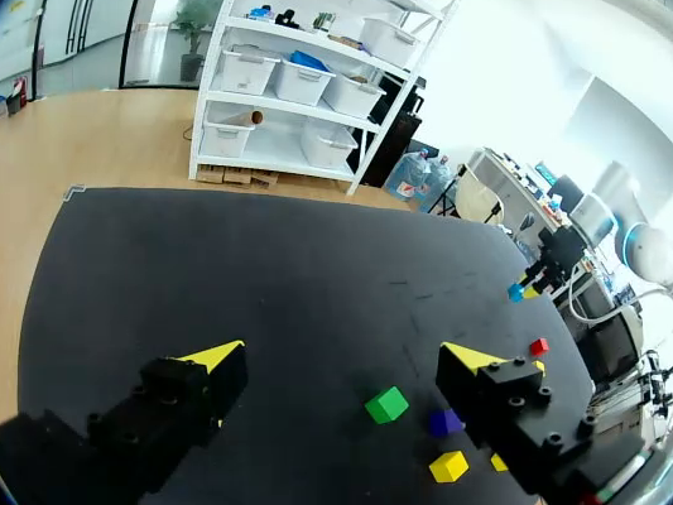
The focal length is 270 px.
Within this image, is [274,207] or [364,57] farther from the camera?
[364,57]

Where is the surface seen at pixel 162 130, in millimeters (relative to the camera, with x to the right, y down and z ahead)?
(-1331, -920, 1549)

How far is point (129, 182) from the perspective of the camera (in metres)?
1.162

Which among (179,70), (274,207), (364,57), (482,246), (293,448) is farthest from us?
(179,70)

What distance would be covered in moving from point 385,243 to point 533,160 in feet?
11.877

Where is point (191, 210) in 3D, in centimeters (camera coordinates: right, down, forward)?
(-21.1, -6.1, 34.2)

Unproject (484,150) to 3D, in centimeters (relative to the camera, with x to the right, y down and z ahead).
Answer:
(142.3, -98.0, 214.8)

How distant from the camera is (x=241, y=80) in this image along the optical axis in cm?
105.9

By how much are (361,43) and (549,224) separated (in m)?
1.902

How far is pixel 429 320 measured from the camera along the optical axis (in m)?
0.393

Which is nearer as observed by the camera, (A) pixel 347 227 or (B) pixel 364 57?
(A) pixel 347 227

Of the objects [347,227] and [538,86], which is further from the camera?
[538,86]

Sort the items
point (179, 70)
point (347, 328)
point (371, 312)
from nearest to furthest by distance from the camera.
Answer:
point (347, 328)
point (371, 312)
point (179, 70)

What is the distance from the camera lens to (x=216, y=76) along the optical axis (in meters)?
1.095

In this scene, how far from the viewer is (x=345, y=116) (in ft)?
4.555

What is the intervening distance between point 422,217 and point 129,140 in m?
1.987

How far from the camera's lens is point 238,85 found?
3.534 feet

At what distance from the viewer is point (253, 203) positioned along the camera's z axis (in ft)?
1.322

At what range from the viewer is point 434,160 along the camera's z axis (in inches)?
81.25

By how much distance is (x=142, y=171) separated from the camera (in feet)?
4.100

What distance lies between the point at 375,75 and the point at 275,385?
6.631 ft

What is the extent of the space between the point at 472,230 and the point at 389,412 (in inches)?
24.25

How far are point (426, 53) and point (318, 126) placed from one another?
2.821 ft
